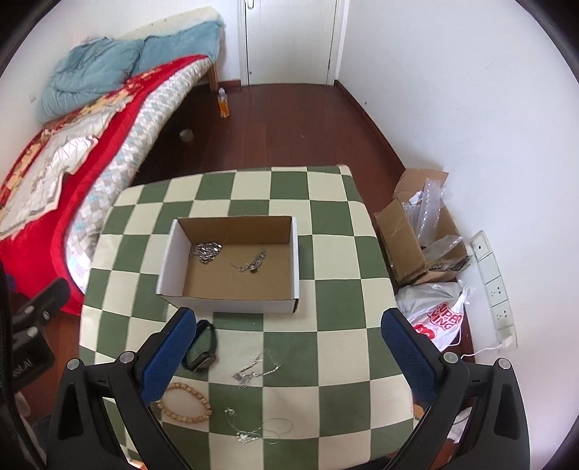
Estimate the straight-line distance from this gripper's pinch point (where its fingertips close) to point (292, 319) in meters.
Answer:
0.178

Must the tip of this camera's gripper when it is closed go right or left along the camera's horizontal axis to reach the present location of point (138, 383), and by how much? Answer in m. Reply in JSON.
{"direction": "left", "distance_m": 0.053}

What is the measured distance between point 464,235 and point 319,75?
6.320 ft

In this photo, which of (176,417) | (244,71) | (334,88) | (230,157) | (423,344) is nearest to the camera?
(423,344)

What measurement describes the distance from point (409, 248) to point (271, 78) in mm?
1968

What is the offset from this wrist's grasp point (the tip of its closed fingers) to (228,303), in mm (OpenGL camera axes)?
(-71, -31, -121)

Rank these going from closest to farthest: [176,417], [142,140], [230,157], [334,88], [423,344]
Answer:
[423,344]
[176,417]
[142,140]
[230,157]
[334,88]

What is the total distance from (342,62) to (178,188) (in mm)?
2017

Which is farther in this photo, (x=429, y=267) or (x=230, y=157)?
(x=230, y=157)

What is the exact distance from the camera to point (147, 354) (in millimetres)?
66

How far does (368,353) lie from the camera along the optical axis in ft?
0.889

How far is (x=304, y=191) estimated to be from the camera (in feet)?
1.356

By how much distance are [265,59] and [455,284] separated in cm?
215.4

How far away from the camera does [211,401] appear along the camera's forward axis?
23.0cm

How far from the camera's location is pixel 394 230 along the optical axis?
730 millimetres

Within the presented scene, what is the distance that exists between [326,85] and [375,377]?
231.4cm

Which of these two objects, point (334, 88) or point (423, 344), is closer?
point (423, 344)

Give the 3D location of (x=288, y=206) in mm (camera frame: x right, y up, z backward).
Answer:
(1, 70, -393)

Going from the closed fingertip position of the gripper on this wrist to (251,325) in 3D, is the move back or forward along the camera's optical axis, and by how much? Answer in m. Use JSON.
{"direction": "forward", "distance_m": 0.159}

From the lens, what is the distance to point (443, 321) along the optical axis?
516mm

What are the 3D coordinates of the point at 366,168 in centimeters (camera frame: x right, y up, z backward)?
(42.5, 41.6, -110.3)

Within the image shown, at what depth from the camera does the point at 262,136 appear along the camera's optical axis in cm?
121.3

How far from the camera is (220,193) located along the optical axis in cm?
40.6

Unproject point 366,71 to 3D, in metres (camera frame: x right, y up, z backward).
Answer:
(0.556, 1.245, -1.153)

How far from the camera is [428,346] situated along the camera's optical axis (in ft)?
0.230

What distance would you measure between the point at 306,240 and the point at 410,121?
0.998 metres

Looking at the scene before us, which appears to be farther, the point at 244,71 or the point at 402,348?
the point at 244,71
